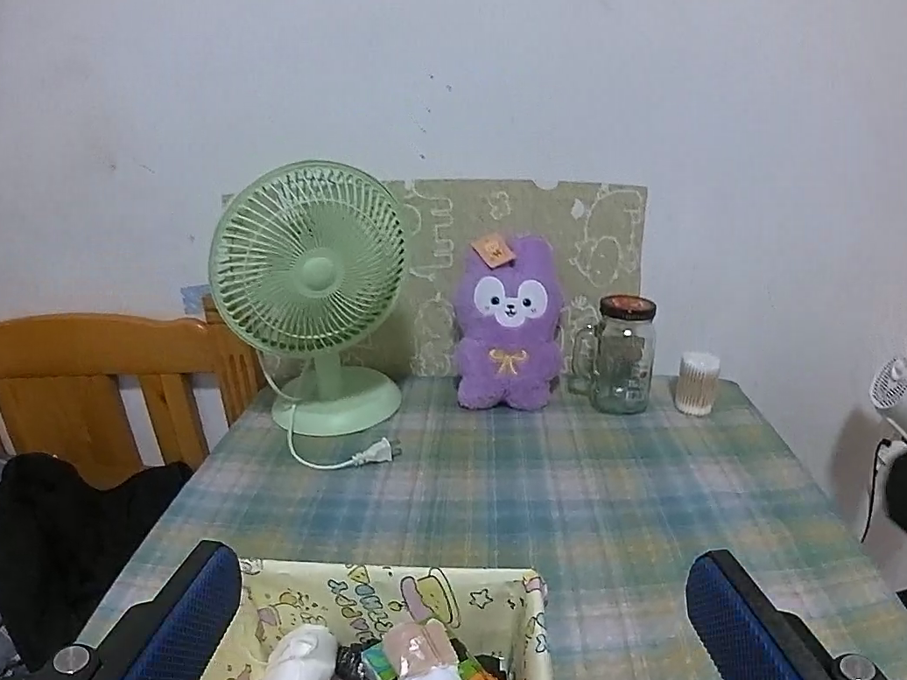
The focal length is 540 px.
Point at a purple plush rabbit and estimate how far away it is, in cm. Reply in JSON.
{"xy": [509, 307], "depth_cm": 65.9}
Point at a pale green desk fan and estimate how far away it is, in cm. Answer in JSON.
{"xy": [311, 244], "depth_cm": 51.3}
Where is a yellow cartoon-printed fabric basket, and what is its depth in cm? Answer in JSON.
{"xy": [495, 612], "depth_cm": 30.6}
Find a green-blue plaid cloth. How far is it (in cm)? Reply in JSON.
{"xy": [612, 505], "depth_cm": 50.6}
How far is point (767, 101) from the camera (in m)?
0.59
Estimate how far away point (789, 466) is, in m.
0.54
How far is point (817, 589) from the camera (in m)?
0.37
